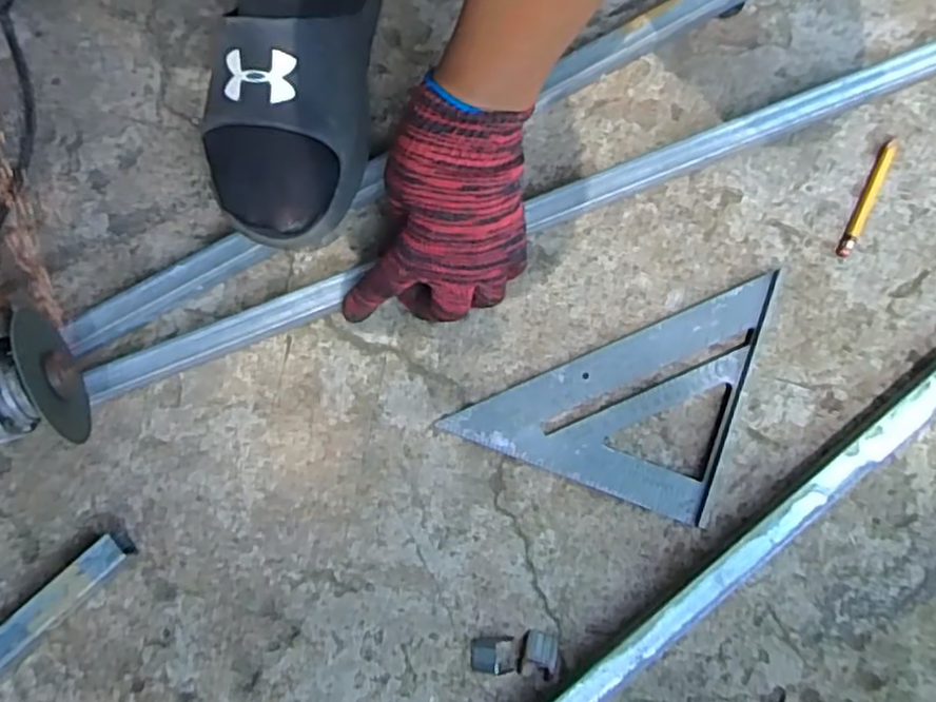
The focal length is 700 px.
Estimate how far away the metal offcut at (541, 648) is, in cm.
43.1
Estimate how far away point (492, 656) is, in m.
0.426
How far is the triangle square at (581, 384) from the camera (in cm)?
46.7
